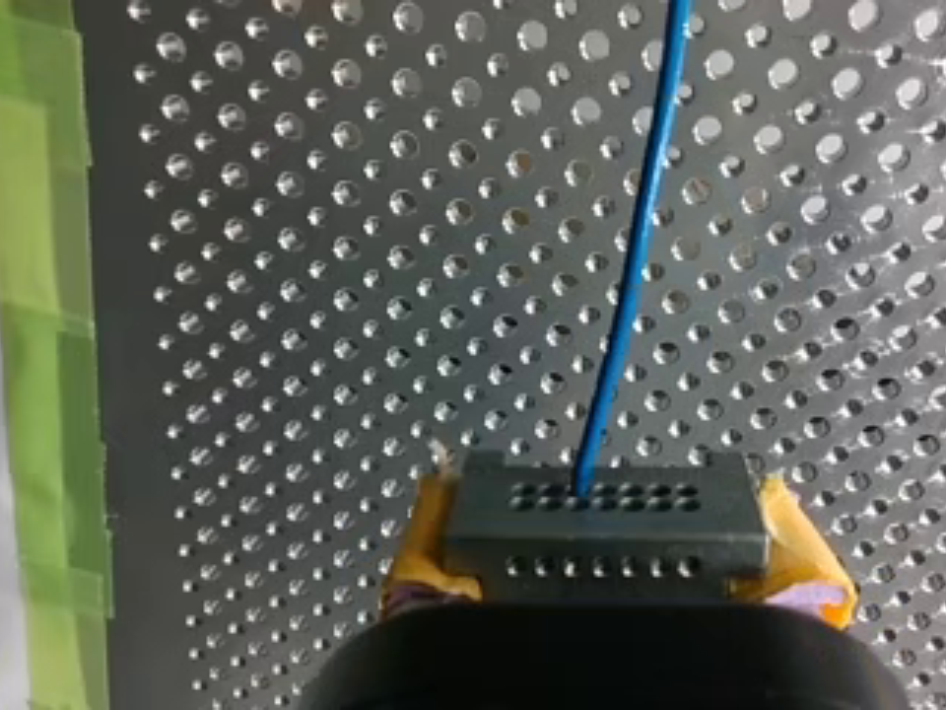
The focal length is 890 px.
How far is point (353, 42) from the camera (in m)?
0.290
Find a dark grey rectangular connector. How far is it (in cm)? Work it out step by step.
Pixel: (663, 533)
Edges: (447, 526), (764, 526)
Span in the image = 764 - 447 = 317 px
Physical span ~ 4.1 cm
Distance from the camera = focal length * physical span / span in the image = 890 * 4.1 / 317 = 11.5 cm
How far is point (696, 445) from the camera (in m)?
0.342
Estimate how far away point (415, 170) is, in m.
0.306
